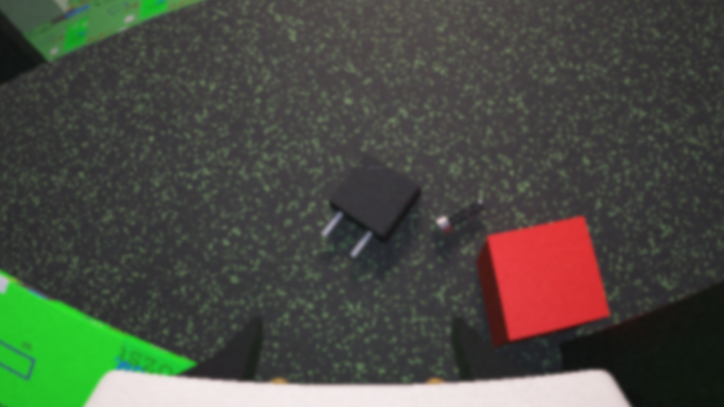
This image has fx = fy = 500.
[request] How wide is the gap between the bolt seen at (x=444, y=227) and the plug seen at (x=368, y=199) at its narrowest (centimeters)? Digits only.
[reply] 1.4
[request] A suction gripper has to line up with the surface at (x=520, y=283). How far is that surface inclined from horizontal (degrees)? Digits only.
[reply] 0
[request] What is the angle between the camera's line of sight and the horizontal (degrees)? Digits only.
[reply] 68
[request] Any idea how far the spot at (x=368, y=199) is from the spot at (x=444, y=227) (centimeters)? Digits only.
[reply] 4.1
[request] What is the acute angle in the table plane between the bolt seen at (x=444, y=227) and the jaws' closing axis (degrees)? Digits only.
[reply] 27
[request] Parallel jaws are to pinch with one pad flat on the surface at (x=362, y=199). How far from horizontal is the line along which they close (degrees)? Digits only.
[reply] 90
